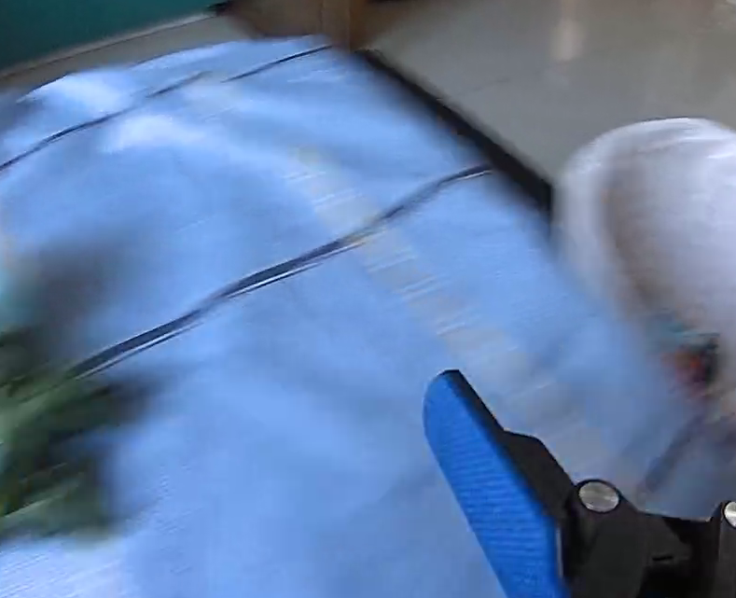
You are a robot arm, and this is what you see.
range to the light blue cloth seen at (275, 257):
23.3 centimeters
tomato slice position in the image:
not in view
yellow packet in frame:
0
